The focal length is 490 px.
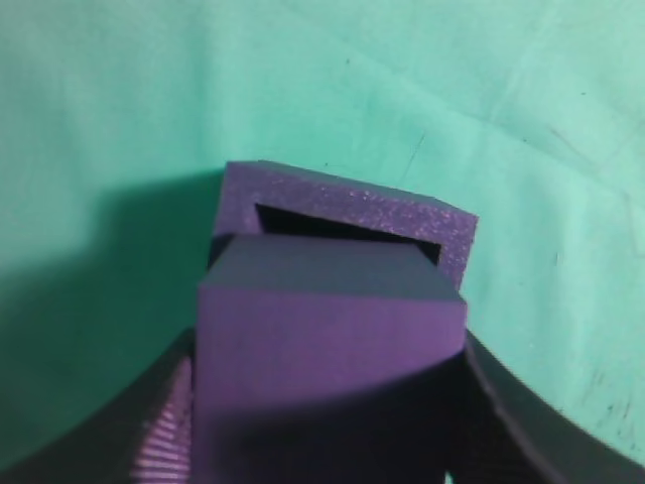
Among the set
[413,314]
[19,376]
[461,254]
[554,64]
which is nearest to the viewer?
[413,314]

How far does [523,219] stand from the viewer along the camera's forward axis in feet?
0.771

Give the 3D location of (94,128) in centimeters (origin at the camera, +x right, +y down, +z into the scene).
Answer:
(-11.1, -4.6, 23.9)

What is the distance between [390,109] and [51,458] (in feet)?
0.649

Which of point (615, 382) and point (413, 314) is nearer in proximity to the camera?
point (413, 314)

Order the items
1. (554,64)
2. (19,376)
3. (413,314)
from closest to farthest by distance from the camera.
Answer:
1. (413,314)
2. (554,64)
3. (19,376)

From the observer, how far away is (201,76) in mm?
234

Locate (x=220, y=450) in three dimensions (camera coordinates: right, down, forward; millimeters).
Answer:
(-21, 45, 100)

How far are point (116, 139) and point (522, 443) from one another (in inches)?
8.78

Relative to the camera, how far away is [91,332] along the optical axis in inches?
9.87

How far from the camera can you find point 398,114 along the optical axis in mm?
232

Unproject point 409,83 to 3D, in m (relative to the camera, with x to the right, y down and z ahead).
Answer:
(0.039, -0.065, 0.231)

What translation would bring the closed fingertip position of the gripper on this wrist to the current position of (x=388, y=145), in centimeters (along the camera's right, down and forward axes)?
(3.1, -6.2, 11.3)

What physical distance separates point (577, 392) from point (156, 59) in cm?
25.9

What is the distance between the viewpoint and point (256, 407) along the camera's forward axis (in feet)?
0.314

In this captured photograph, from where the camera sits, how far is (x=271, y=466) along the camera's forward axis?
0.320 feet

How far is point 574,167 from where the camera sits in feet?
0.758

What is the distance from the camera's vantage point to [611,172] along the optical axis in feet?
0.756

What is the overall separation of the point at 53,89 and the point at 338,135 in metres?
0.137

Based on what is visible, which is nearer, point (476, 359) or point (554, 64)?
point (476, 359)

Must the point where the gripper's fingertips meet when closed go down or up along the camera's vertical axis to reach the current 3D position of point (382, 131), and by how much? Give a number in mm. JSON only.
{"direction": "up", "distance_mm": 69}

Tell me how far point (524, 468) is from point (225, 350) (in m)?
0.057

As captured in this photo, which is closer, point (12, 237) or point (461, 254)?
point (461, 254)

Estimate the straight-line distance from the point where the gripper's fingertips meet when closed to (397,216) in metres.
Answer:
0.040

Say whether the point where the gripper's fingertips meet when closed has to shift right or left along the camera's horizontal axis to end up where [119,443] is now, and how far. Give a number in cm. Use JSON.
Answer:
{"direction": "left", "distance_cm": 2.8}

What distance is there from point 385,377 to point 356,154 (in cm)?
15.3

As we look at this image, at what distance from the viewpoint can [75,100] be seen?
23.8cm
